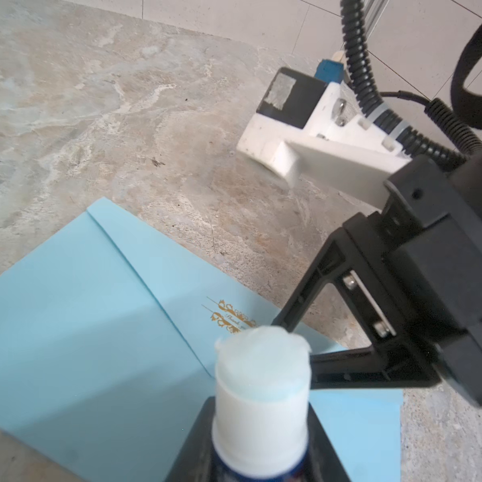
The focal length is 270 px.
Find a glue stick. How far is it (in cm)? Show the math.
Pixel: (263, 365)
Edges: (215, 402), (307, 406)
Apparent size = √((307 − 215)² + (406 − 402)²) = 92 px
True size ≈ 2.2 cm
Distance from the camera = focal length × true size / apparent size = 270 × 2.2 / 92 = 6.5 cm
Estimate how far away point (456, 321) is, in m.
0.074
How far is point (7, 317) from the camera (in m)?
0.121
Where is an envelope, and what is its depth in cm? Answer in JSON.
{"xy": [73, 354], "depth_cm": 12.2}
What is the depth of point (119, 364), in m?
0.126
